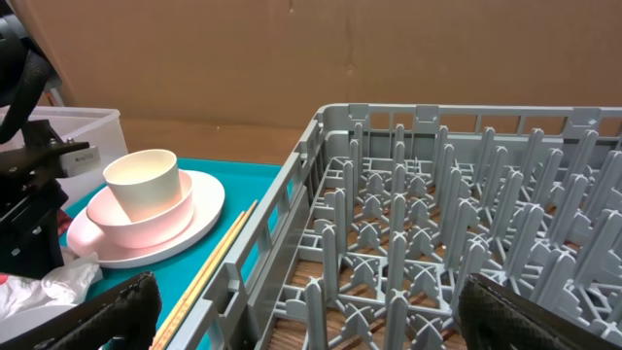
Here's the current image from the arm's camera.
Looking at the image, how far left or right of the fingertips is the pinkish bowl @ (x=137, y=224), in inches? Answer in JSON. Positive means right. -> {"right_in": -7.1}
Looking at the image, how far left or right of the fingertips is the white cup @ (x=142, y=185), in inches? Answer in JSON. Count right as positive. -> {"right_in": -6.7}
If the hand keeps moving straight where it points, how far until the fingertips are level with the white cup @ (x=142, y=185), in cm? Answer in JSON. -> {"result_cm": 21.3}
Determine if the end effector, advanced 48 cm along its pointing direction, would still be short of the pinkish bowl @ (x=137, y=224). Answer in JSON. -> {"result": false}
